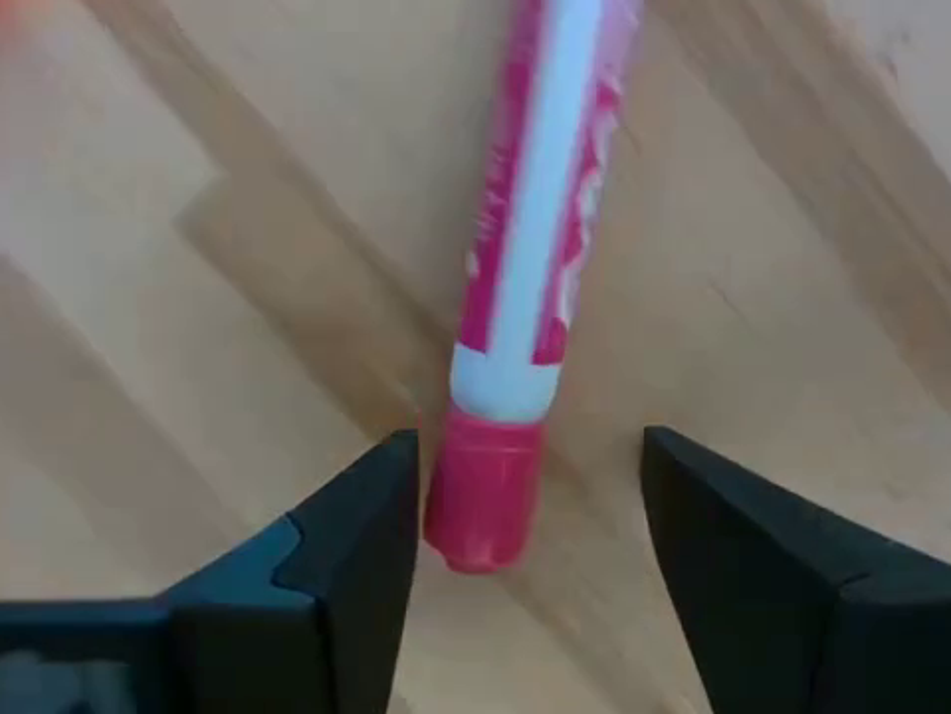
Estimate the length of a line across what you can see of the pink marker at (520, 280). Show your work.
Actual size ~ 1.7 cm
Edge pixels: (467, 269), (578, 292)
Size in the image = sqrt((578 - 467)**2 + (292 - 269)**2) = 113 px
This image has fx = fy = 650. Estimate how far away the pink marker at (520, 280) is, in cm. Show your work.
Depth = focal length * actual size / size in the image = 650 * 1.7 / 113 = 9.8 cm
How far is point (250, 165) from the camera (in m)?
0.110
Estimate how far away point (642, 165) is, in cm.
10.2
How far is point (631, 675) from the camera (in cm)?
12.3
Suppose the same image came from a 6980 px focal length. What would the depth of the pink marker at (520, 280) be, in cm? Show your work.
Depth = focal length * actual size / size in the image = 6980 * 1.7 / 113 = 105.0 cm
